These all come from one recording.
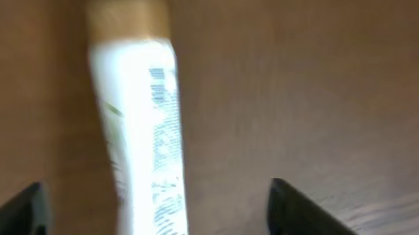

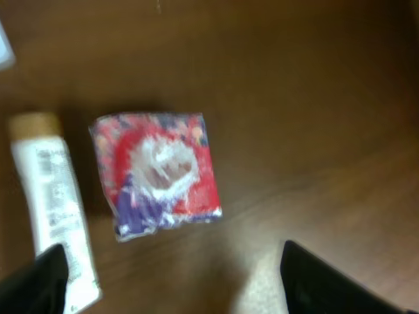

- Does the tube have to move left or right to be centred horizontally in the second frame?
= right
